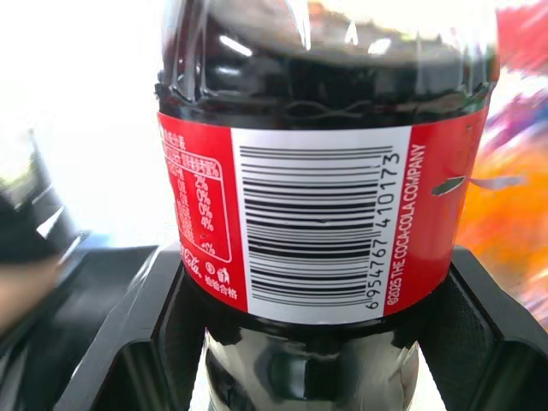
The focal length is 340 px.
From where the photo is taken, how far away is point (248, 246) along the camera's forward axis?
55 millimetres

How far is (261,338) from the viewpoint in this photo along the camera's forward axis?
6.1 cm

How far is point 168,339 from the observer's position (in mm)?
60

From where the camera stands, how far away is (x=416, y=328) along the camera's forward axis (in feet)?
0.22

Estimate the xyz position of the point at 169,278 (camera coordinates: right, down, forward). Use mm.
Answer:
(-21, 14, 68)

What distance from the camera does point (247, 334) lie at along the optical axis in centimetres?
6.2

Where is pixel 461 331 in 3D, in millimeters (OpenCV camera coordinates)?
(36, 24, 65)

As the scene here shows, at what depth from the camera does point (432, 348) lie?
74 millimetres

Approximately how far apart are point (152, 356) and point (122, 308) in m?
0.01

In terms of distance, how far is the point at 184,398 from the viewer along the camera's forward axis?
69mm

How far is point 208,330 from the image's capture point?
7.2 cm

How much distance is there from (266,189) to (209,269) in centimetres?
1.9

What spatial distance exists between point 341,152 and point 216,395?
65 millimetres

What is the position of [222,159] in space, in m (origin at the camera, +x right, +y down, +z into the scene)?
(-0.008, -0.007, 0.053)

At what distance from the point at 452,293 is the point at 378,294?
0.069 feet

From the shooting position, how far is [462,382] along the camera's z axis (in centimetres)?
6.4

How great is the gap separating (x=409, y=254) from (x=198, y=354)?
0.05 metres

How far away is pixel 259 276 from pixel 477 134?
0.144ft
